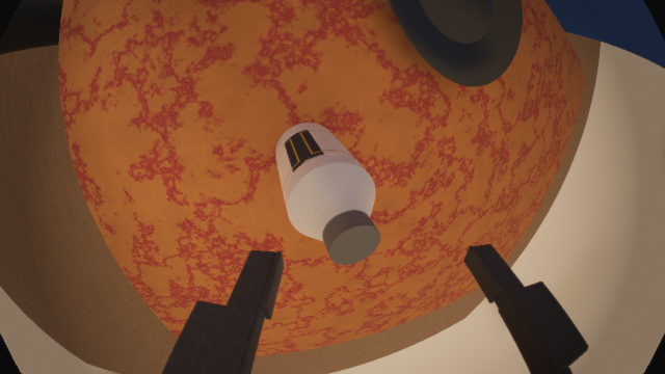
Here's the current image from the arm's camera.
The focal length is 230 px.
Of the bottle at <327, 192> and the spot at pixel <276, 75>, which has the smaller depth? The nearer one is the bottle at <327, 192>.
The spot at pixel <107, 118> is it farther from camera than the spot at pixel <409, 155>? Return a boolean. false
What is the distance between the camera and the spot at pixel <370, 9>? Looks like 6.4 inches.
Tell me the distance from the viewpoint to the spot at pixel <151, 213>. Depth: 7.8 inches.
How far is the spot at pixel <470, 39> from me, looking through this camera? Looks like 7.7 inches.
